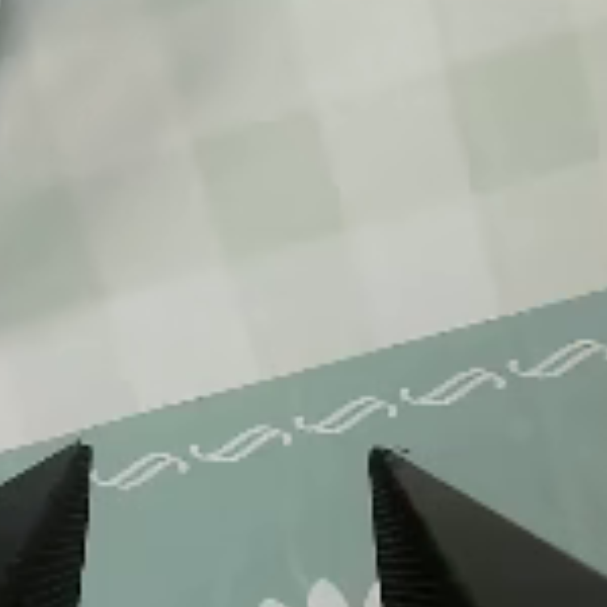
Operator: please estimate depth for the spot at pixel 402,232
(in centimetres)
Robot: 29.8
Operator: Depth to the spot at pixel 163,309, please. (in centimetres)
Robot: 30.1
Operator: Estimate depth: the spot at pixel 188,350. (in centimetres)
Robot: 30.4
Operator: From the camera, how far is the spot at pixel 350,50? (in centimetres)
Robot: 28.8
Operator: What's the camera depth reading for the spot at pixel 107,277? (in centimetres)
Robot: 29.9
